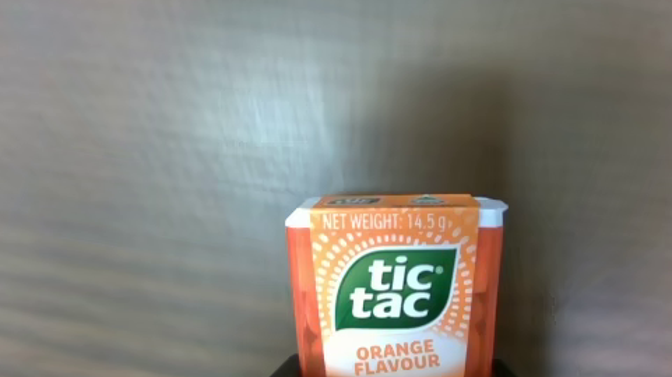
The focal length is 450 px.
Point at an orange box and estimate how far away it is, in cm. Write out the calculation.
Position in the image: (394, 254)
Opposite edges: (298, 333), (493, 333)
Span in the image = 493 - 298 = 195 px
Physical span ≈ 3.4 cm
Distance = focal length * physical span / span in the image = 450 * 3.4 / 195 = 7.8 cm
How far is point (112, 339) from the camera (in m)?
0.104
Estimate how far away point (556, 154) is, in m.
0.097
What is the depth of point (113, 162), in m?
0.098
